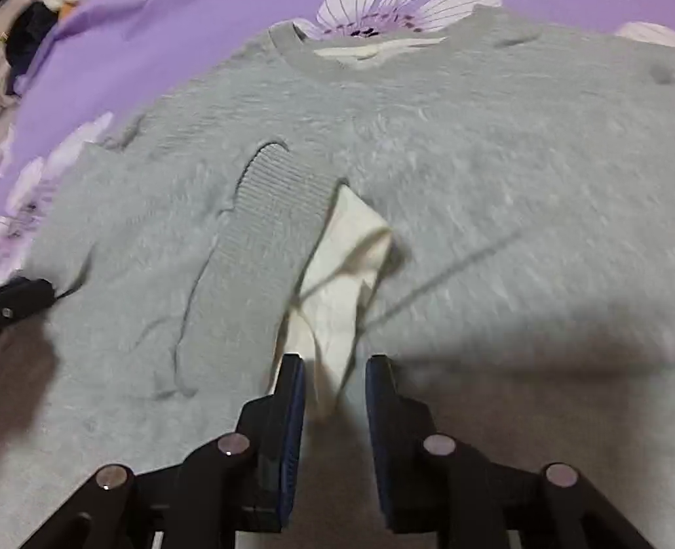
Query: What's the distance between point x=141, y=294 and the white inner cloth at x=341, y=258?
Result: 11.0 cm
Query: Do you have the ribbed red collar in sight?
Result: no
